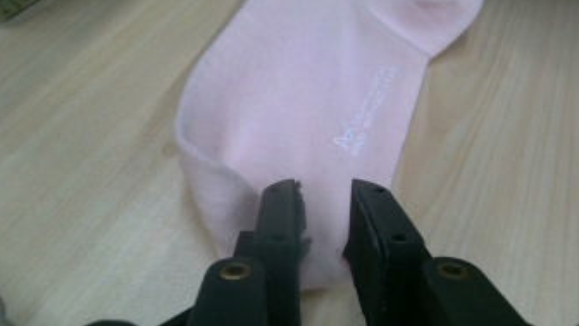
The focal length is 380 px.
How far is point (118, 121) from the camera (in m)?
0.123
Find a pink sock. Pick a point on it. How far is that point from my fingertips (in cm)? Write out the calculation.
Where the fingertips would meet: pixel (320, 213), depth ≈ 11.4 cm
Pink sock: pixel (311, 92), depth ≈ 13.0 cm
Forward = object depth − fingertip depth = 13.0 − 11.4 = 1.6 cm
Right of the fingertips ≈ -0.2 cm
Down from the fingertips ≈ -4.1 cm
Distance = √(forward² + right² + down²) = √(1.6² + (-0.2)² + (-4.1)²) = 4.4 cm
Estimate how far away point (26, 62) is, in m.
0.126
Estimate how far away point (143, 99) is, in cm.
12.8
